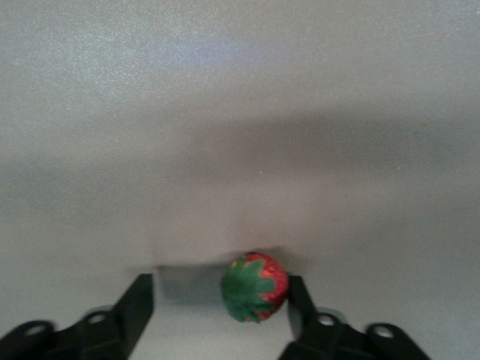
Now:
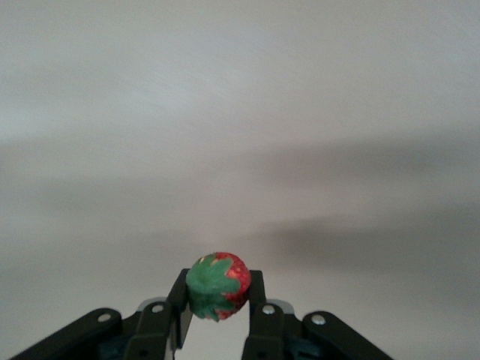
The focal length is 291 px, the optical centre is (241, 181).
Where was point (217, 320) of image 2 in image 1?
moved
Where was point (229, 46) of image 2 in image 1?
out of view
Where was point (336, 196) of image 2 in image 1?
[150, 102]
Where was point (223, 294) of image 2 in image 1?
moved
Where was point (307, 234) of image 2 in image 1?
[115, 172]
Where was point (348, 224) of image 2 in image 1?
[176, 152]
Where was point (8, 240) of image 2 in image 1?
out of view
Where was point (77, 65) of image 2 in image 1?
out of view
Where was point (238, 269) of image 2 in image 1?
moved
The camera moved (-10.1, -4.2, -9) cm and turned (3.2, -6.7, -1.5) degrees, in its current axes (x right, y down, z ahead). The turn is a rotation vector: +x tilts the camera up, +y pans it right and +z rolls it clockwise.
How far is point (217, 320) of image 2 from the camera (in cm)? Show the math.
In image 1: it moved, so can't triangulate
Depth by eye: about 12.9 cm
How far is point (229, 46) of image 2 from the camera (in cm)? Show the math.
In image 1: out of view, so can't triangulate
Depth by eye: about 21.8 cm
